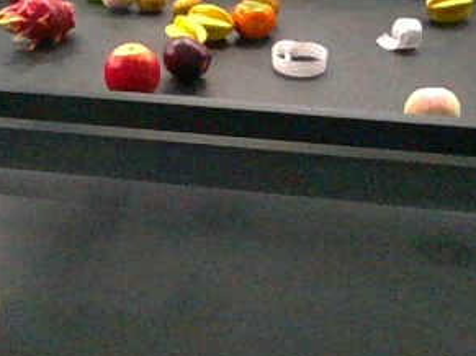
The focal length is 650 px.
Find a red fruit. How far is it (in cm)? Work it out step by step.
Location: (41, 18)
Endpoints: (9, 31), (73, 9)
Size in pixels = √((73 − 9)² + (31 − 9)²) = 68 px
Real size ≈ 13.3 cm
Distance from the camera = focal length × real size / size in pixels = 650 × 13.3 / 68 = 127.1 cm
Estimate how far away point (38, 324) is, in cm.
67.1
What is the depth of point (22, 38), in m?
1.264
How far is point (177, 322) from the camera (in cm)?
66.8
